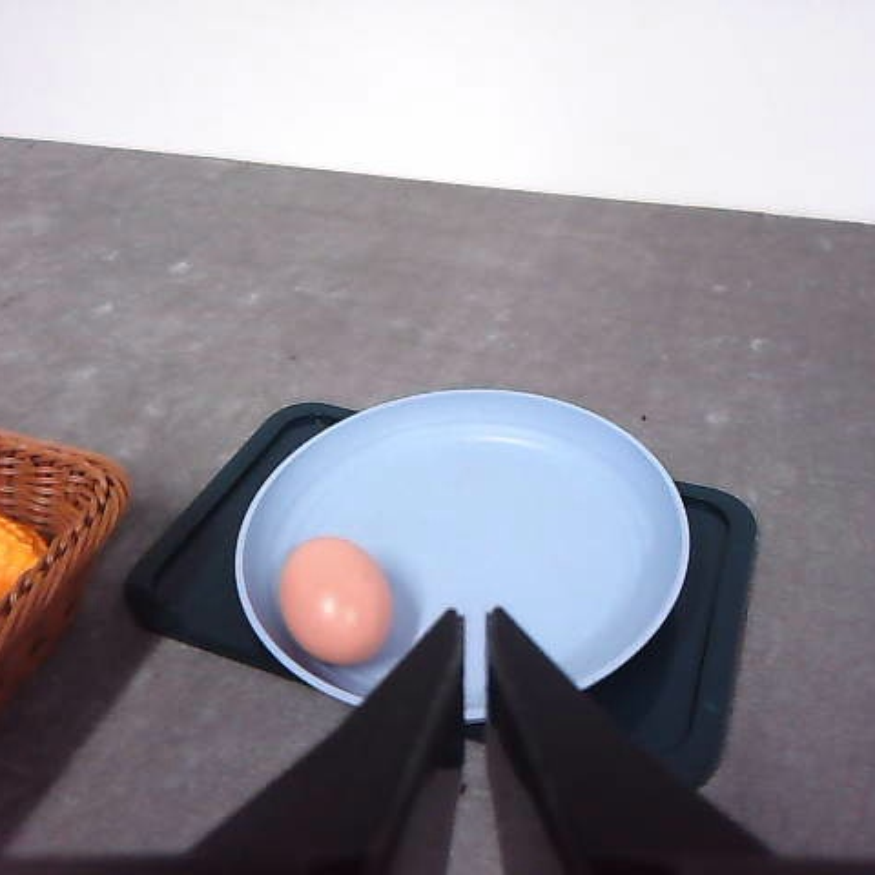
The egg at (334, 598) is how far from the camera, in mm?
323 mm
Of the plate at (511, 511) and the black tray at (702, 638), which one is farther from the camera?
The plate
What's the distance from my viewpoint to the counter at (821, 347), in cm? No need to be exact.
52 cm
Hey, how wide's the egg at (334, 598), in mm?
44 mm
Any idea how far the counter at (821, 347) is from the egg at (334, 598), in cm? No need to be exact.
36 cm
